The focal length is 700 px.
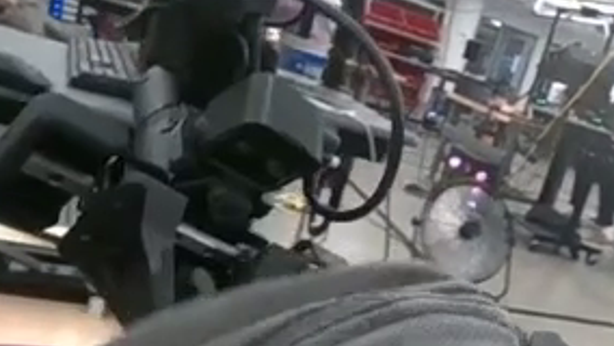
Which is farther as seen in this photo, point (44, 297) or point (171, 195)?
point (44, 297)

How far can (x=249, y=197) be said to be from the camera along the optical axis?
372 mm

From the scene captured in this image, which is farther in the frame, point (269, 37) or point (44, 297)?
point (44, 297)

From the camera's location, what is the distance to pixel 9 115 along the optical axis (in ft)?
3.617

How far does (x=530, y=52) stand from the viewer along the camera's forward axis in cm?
480.0

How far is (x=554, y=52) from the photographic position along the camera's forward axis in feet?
15.665

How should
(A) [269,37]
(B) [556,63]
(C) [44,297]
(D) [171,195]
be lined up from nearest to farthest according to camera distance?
(D) [171,195] → (A) [269,37] → (C) [44,297] → (B) [556,63]

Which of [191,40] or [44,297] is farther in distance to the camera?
[44,297]

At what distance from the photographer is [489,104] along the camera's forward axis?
4.812m

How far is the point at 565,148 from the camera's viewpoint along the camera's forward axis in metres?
4.690

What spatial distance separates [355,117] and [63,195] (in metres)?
0.973

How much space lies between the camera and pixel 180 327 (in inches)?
3.86

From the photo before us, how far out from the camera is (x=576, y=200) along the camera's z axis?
4.672 metres

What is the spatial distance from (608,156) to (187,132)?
4768 mm

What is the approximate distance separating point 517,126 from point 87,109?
467.8cm

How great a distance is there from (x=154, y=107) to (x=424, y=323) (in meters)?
0.299

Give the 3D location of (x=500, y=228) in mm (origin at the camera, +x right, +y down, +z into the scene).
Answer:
(1040, 293, 3654)

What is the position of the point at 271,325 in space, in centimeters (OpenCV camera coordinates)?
(-0.4, 2.0, 9.2)

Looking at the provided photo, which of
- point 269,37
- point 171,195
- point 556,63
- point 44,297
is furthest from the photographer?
point 556,63

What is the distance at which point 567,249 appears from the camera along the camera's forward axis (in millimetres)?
4632

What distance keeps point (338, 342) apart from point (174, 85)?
31.2 cm

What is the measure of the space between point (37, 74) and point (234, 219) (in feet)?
2.781

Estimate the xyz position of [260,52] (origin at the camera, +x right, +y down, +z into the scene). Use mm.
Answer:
(-22, -63, 388)
